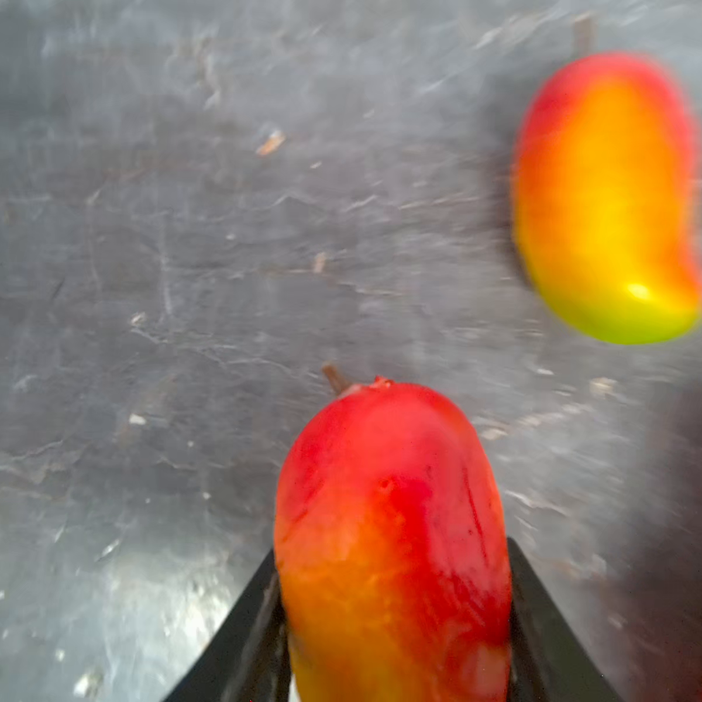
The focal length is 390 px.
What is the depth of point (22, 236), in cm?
11.3
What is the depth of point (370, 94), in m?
0.136
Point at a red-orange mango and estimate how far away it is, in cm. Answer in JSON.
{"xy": [387, 475], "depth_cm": 6.9}
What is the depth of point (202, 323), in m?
0.122
